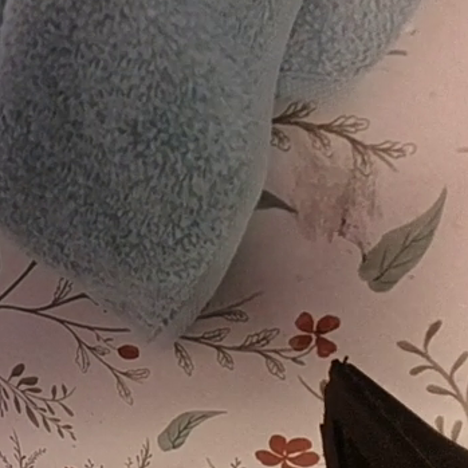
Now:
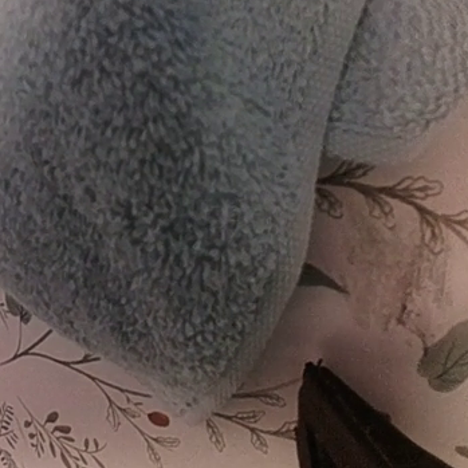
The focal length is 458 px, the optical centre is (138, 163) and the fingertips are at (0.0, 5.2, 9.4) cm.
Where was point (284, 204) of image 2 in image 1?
[250, 129]
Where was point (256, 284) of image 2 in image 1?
[232, 192]
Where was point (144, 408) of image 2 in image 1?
[114, 343]
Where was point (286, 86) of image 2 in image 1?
[248, 42]
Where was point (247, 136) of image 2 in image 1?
[224, 74]
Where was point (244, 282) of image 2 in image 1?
[223, 189]
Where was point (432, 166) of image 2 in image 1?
[360, 107]
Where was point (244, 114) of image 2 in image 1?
[222, 58]
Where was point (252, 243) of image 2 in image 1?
[229, 156]
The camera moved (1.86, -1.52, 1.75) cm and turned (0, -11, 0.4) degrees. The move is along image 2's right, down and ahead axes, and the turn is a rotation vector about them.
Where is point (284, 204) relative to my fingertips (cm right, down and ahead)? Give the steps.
Match in image 1: (250, 129)
Lens distortion: small
Without the rotation = (250, 129) rotated by (0, 11, -0.4) degrees = (349, 125)
Parallax in y = 125 - 204 = -79 px
Pixels from centre = 125 - 163 = -38 px
Depth = (focal length * move down - pixels from centre * move ahead) / parallax = (458 * (-1.52) - (-38) * 1.75) / (-79) = (-696.16 - (-66.5)) / (-79) = -629.66 / (-79) = 8.0 cm
Right of the camera: about 2.7 cm
Down from the camera: about 0.7 cm
From the fingertips = (right, down, depth) - fingertips = (2.7, 0.7, 8.0) - (0.0, 5.2, 9.4) = (2.7, -4.5, -1.4) cm
Would closing now pinch that exact spot? no
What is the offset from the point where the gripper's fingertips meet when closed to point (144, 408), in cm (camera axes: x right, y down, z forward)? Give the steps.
Match in image 1: (114, 343)
Lens distortion: too large to triangulate
Depth by eye: about 12.9 cm
Right of the camera: about 0.2 cm
Down from the camera: about 7.6 cm
From the fingertips = (right, down, depth) - fingertips = (0.2, 7.6, 12.9) - (0.0, 5.2, 9.4) = (0.2, 2.4, 3.5) cm
Would closing now pinch that exact spot? no
